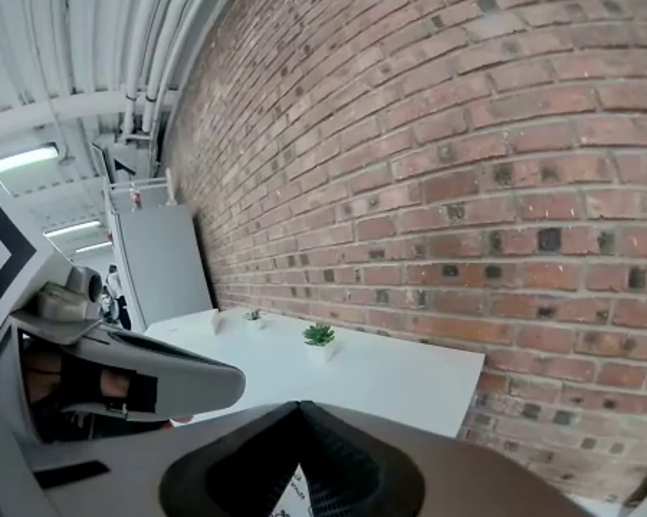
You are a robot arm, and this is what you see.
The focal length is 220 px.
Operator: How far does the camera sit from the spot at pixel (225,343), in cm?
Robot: 66.3cm
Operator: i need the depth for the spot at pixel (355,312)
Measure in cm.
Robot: 62.7cm
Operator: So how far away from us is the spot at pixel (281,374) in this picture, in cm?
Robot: 44.3cm
